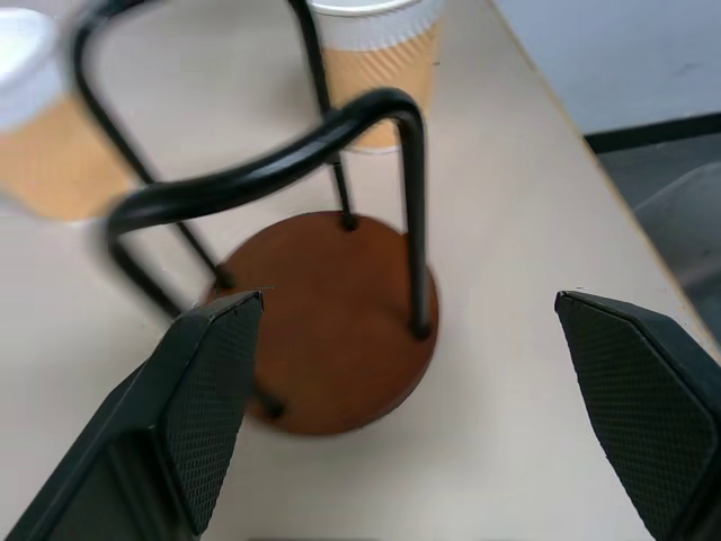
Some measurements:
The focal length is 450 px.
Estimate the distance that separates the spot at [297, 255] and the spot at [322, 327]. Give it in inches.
I'd say 1.6 in.
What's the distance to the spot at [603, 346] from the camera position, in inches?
Looks like 3.3 in.
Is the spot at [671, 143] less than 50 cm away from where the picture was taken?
nope
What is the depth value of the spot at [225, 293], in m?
It's 0.206 m away.
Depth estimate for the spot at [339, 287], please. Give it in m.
It's about 0.200 m away.
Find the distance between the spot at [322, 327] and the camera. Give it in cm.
Somewhere near 19.1 cm.
